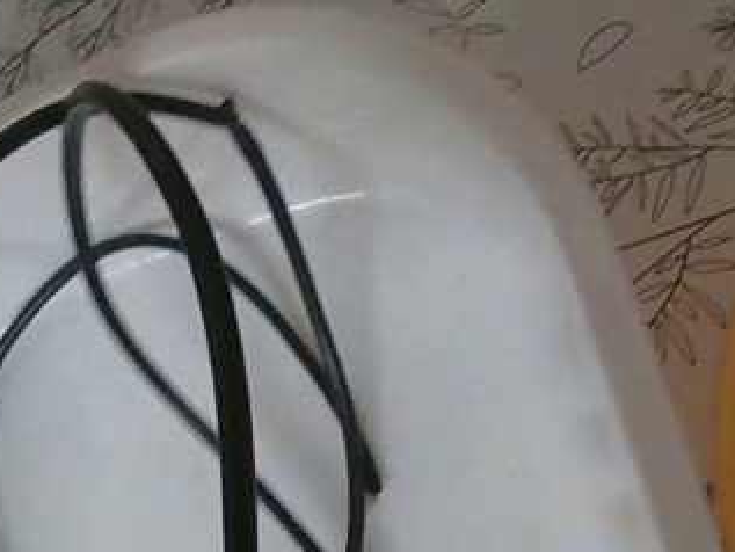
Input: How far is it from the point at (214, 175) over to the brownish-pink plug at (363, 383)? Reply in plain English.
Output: I can't see the brownish-pink plug here.
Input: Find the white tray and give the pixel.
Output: (527, 434)
